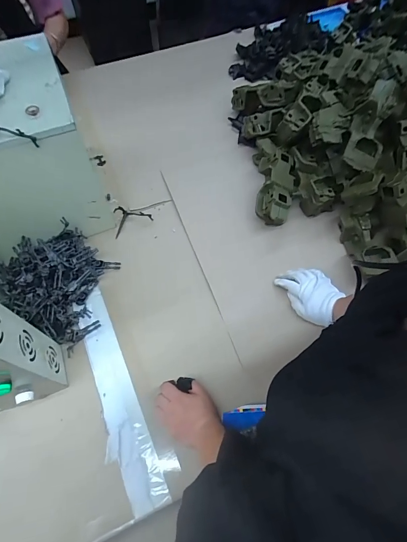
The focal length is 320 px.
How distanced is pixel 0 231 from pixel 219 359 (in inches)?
19.10

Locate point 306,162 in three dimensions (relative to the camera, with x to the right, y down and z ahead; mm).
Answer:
(232, -246, 730)

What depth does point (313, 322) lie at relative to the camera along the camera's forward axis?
619mm

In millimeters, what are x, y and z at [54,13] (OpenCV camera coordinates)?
(-397, -685, 864)

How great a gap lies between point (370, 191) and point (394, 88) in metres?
0.187

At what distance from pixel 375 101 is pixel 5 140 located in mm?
647

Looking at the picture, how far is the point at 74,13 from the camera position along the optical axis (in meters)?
1.420

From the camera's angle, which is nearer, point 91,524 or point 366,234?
point 91,524

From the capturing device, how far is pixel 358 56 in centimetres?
65.0

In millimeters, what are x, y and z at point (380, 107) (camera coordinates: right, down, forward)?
(332, -306, 604)

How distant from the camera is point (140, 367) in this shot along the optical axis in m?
0.607

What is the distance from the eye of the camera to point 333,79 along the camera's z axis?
701 millimetres

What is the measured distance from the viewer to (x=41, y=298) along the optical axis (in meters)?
0.600

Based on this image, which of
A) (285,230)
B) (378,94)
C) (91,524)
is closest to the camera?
(91,524)

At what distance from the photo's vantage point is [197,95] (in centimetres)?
110.5

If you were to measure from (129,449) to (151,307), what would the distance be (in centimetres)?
26.3

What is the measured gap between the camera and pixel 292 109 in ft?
2.339

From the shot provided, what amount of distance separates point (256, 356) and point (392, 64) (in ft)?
2.199

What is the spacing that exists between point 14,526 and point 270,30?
1292 mm

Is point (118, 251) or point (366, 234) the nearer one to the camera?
point (366, 234)

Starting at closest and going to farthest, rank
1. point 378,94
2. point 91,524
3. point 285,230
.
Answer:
point 91,524 → point 378,94 → point 285,230

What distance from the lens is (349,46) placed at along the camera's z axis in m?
0.889

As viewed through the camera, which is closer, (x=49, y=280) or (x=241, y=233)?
(x=49, y=280)
